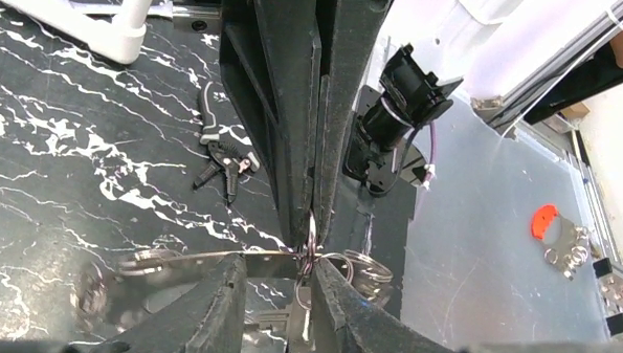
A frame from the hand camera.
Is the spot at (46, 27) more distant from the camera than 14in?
yes

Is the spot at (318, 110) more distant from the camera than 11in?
no

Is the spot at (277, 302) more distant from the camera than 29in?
no

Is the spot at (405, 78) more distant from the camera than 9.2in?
yes

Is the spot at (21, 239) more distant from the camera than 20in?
no

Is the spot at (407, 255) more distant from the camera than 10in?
yes

